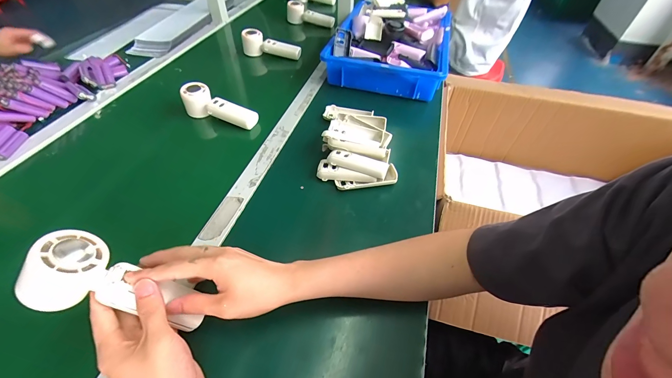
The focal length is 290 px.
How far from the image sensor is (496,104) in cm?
79.2

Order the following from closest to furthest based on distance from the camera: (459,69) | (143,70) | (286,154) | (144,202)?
1. (286,154)
2. (143,70)
3. (144,202)
4. (459,69)

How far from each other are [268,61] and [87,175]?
560mm

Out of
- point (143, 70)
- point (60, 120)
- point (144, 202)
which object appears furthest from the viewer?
point (144, 202)

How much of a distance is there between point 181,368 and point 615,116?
100.7 cm

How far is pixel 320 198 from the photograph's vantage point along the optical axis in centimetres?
49.1

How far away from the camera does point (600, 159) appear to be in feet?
2.654

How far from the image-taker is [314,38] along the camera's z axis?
1027mm

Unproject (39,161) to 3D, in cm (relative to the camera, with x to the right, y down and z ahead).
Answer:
(-69.7, -6.4, 68.8)

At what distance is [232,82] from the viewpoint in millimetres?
1175

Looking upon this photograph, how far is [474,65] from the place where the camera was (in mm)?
1357

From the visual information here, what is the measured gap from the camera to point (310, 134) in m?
0.595

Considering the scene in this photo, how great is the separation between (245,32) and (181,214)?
55.1cm

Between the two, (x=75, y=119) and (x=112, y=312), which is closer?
(x=112, y=312)

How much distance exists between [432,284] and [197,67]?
1.108m

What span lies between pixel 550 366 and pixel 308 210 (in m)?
0.356

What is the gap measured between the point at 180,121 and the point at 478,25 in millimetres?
1255

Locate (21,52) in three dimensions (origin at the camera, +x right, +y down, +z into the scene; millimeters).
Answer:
(-805, -350, 747)

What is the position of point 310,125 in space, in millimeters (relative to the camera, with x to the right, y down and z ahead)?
(-54, -133, 613)

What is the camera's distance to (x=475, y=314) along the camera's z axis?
475mm

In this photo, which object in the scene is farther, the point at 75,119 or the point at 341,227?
the point at 75,119

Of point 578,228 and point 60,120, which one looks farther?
point 60,120

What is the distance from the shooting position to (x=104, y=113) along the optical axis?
0.670 meters
